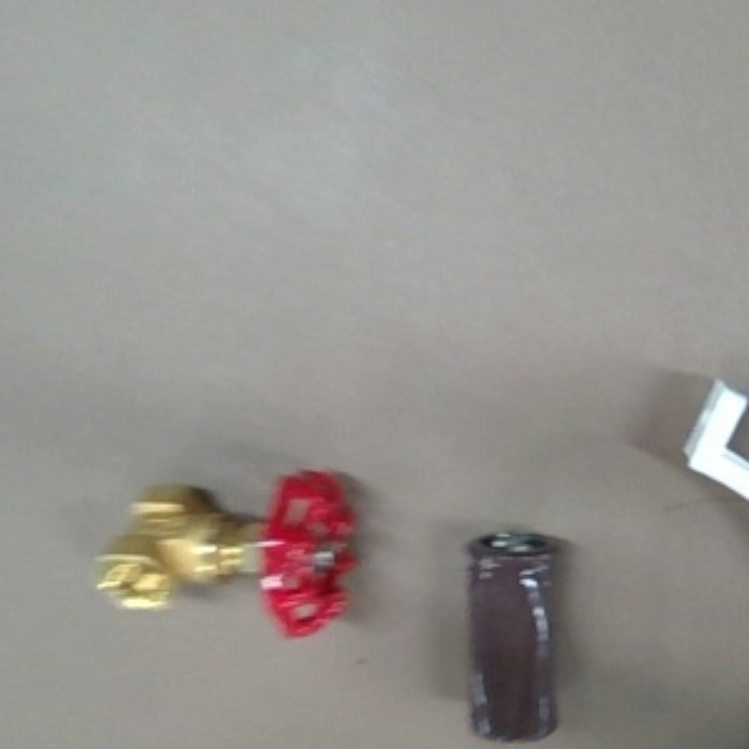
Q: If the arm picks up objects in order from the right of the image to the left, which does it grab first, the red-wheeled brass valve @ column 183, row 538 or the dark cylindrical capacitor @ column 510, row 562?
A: The dark cylindrical capacitor.
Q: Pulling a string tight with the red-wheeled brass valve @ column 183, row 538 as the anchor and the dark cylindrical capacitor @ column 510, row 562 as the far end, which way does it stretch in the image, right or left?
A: Right.
